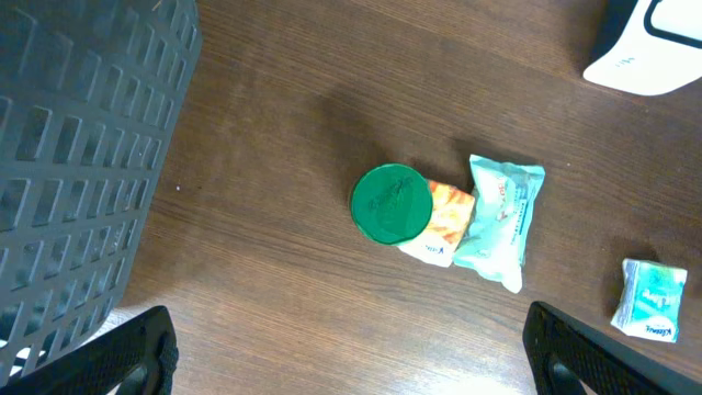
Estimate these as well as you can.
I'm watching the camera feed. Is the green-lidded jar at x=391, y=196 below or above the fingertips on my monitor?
Above.

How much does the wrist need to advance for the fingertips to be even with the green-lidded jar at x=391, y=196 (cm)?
18.6 centimetres.

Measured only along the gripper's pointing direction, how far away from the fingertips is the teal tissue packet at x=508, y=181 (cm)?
24.2 centimetres.

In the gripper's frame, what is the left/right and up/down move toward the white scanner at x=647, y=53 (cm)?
Right: 26.5 centimetres, up: 5.0 centimetres.

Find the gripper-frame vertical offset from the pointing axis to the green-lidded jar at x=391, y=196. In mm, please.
Down: 52 millimetres.

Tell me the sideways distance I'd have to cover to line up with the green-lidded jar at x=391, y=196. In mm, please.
Right: 31 millimetres.

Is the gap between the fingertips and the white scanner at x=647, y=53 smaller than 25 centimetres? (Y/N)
N.

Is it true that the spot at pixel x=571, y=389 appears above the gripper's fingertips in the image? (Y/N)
N.

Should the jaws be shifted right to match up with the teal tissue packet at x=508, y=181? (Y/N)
Y.

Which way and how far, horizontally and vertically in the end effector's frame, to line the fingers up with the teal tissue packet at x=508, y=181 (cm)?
Right: 15.0 centimetres, down: 6.3 centimetres.

